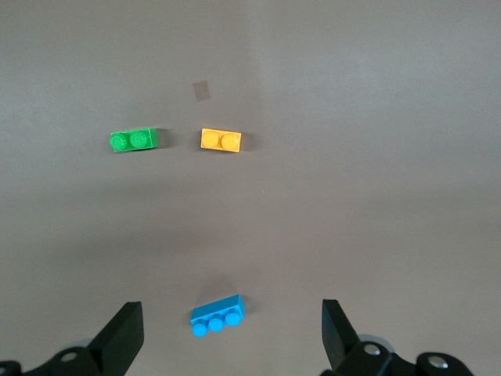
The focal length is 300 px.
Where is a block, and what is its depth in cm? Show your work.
Pixel: (213, 316)
Opposite edges: (191, 325), (243, 307)
Apparent size = √((243 - 191)² + (325 - 307)²) = 55 px
Actual size ≈ 9.8 cm
Distance = focal length × actual size / apparent size = 300 × 9.8 / 55 = 53.5 cm
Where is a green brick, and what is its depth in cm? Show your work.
Pixel: (136, 139)
Opposite edges: (109, 142), (158, 137)
Apparent size = √((158 - 109)² + (142 - 137)²) = 49 px
Actual size ≈ 7.5 cm
Distance = focal length × actual size / apparent size = 300 × 7.5 / 49 = 45.9 cm
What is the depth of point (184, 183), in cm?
54.2
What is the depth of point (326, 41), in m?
0.497
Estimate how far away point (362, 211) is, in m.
0.560
